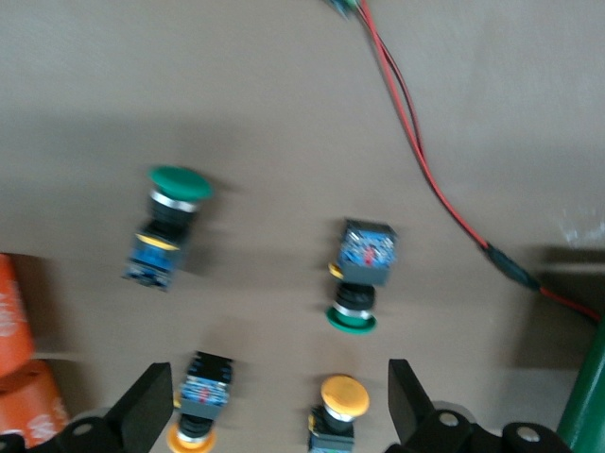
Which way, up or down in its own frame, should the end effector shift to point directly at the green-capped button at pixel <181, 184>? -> up
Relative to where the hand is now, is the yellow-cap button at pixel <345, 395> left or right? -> right
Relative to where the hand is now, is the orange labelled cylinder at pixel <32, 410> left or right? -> left
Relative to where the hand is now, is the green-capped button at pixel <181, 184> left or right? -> left
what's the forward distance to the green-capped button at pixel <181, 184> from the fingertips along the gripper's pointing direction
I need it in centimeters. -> roughly 7.3 centimeters
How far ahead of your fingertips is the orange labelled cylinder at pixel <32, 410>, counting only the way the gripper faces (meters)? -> roughly 0.105 meters
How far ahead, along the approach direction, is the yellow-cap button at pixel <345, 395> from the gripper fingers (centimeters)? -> roughly 12.5 centimeters
